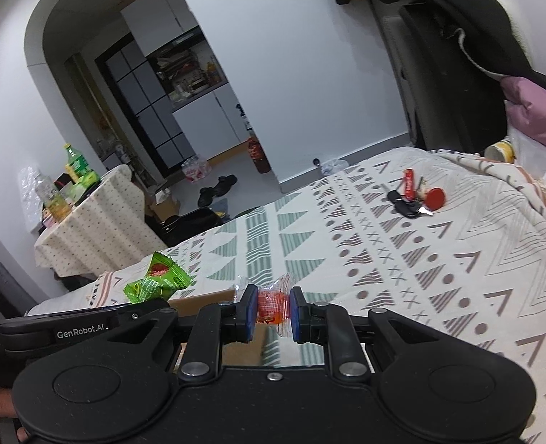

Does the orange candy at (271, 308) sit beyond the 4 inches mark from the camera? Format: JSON {"result": true}
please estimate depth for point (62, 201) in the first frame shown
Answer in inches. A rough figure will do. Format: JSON {"result_in": 32}
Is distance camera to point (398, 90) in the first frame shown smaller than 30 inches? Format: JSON {"result": false}
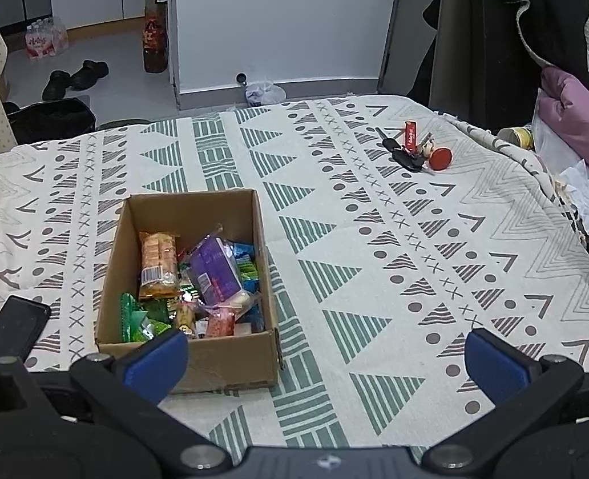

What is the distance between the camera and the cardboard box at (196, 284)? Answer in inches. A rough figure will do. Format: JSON {"result_in": 18}
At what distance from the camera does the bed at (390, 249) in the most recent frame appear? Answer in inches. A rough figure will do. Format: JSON {"result_in": 22}
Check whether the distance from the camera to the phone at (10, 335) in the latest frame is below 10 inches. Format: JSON {"result": false}
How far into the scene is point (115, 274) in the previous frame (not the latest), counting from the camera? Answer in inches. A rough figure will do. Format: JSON {"result_in": 31}
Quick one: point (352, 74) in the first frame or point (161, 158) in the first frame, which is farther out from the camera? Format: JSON {"result": "point (161, 158) in the first frame"}
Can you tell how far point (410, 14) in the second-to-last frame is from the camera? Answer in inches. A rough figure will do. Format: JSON {"result_in": 17}
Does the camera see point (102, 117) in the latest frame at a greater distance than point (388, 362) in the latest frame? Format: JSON {"result": true}
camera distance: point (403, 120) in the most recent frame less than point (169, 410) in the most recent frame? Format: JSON {"result": false}
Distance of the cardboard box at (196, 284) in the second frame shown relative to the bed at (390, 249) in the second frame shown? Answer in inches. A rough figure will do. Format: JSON {"result_in": 10}
